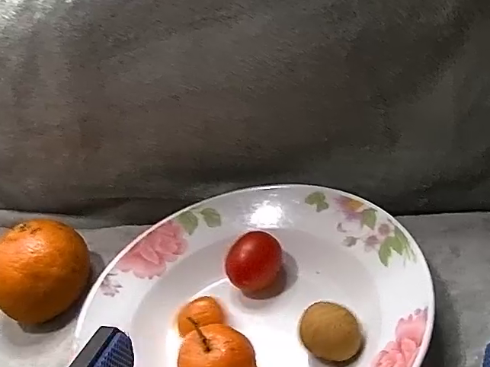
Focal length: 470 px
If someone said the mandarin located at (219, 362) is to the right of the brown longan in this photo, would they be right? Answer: No
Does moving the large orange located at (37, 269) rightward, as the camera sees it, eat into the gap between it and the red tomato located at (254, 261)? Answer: Yes
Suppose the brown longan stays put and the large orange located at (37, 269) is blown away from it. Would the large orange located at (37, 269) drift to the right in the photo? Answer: No
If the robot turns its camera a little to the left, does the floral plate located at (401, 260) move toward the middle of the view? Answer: No
